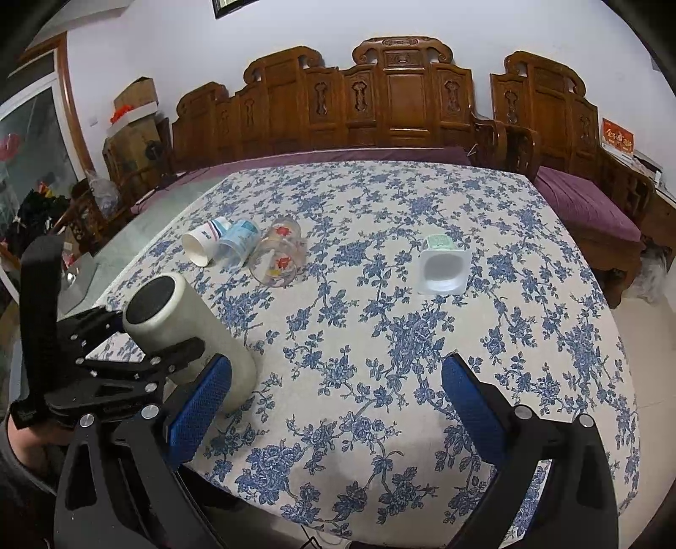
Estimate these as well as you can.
Operator: Point to any cloth, then give the depth in inches.
Robot: (380, 338), 10.8 in
Operator: 6 in: is point (396, 318) farther than that from the camera?
Robot: Yep.
